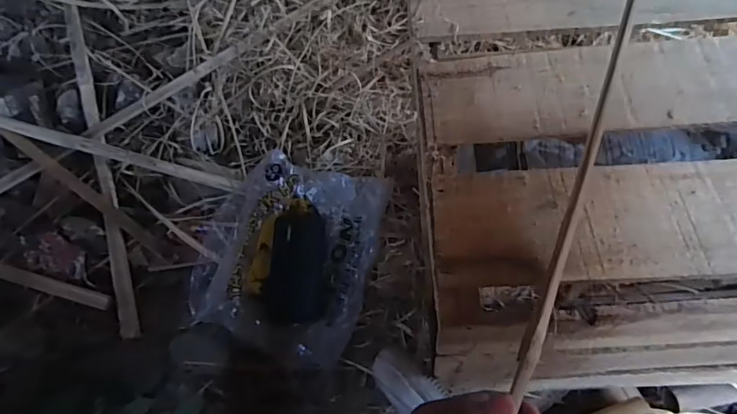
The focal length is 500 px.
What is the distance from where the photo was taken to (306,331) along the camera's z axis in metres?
0.721

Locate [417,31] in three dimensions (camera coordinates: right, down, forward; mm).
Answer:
(46, -165, 460)

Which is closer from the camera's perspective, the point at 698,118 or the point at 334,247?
the point at 698,118

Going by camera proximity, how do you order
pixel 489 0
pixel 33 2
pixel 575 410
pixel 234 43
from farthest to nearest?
1. pixel 33 2
2. pixel 234 43
3. pixel 575 410
4. pixel 489 0

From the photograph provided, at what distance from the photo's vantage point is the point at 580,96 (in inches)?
15.87

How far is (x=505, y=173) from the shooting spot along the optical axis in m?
0.378

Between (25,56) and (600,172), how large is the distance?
108.4 cm

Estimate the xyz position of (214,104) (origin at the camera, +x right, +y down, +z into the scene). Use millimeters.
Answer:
(-277, -186, 903)

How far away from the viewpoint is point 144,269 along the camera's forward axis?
79.6 centimetres

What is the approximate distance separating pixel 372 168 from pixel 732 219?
539mm

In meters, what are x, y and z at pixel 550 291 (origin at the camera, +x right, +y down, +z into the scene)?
(0.114, 0.053, 0.307)

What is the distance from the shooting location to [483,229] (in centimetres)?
35.5

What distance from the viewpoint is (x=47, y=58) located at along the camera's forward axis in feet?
3.240

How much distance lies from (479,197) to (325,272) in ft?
1.357

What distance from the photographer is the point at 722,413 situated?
0.641m

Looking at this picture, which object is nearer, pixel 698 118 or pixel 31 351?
pixel 698 118

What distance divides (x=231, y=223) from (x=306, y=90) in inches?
10.60

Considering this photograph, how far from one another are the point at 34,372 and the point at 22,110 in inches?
18.82

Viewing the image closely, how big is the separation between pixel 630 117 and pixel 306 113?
58.4cm

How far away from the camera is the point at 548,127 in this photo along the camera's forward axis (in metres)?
0.393

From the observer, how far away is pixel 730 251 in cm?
32.9

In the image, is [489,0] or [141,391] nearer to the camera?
[489,0]

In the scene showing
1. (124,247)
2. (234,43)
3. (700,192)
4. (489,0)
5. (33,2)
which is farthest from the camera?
(33,2)
